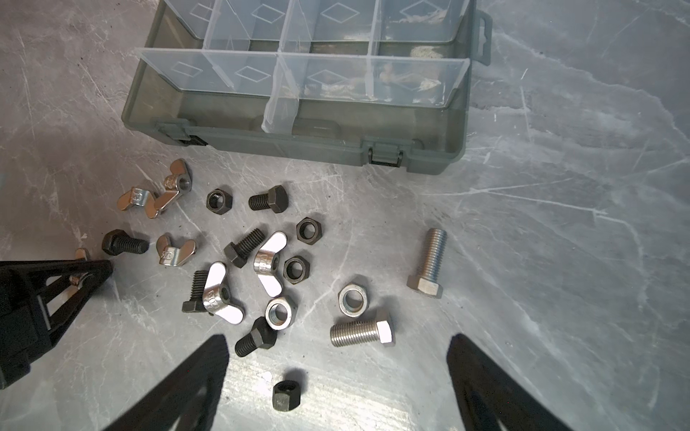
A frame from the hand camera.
In comparison with the long silver screw at (422,282), is the black hex nut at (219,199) positioned left or right in the photo? -> Left
Pretend the robot grabs the long silver screw at (422,282) and brings it to the large black screw at (118,243). Does the gripper carry it left or right in the frame? -> Left
The black hex nut stays where it is. Does the long silver screw at (422,282) need to move up or down in the image to get there? -> Up
